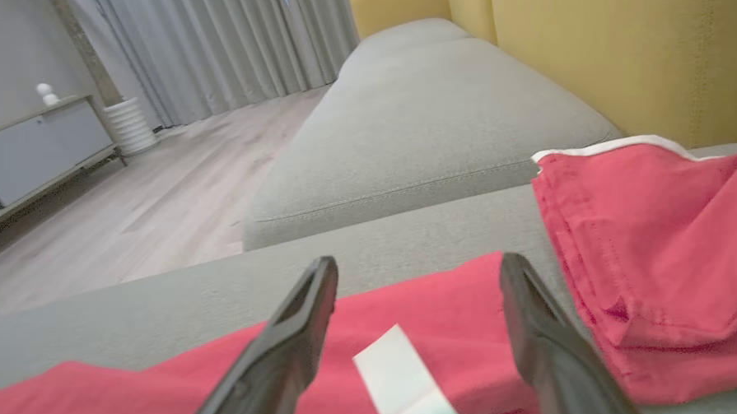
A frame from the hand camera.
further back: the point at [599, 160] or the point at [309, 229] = The point at [309, 229]
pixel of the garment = [132, 409]
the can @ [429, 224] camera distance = Not visible
